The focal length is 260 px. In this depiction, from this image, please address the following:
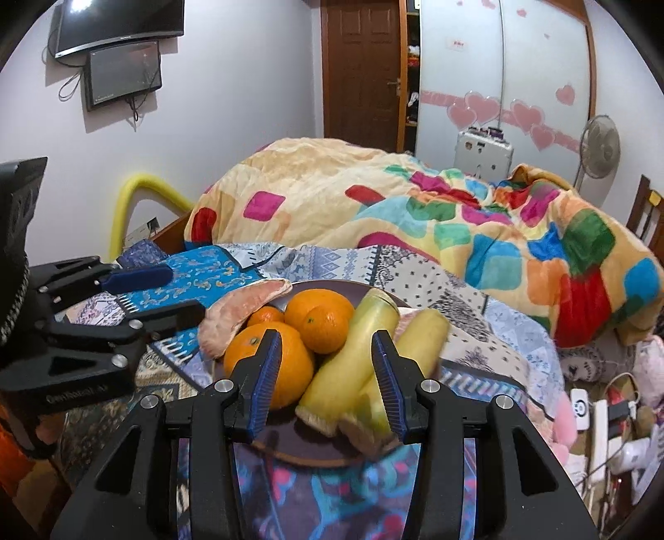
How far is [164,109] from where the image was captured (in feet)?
3.065

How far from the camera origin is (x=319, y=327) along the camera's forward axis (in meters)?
0.167

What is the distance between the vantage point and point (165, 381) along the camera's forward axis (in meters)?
0.199

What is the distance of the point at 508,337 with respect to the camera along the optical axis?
334mm

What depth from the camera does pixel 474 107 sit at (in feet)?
4.228

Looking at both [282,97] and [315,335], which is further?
[282,97]

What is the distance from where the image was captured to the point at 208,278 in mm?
317

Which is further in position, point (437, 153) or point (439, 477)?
point (437, 153)

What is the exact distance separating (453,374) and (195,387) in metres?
0.234

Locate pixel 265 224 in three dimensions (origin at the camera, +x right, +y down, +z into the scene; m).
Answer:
(-0.126, -0.109, 0.529)

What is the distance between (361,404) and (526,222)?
2.428ft

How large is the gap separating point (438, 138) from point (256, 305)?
190.4 centimetres

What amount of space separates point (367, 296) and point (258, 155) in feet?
2.190

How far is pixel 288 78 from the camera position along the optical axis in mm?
1757

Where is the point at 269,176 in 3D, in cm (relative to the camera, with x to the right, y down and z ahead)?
(-14.6, -26.0, 63.1)

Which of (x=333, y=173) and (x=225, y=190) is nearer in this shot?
(x=225, y=190)

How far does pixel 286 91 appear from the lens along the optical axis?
1.817 meters

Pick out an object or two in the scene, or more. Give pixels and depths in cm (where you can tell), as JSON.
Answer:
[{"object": "brown door", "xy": [361, 70], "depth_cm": 187.3}, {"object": "fan", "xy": [598, 151]}]
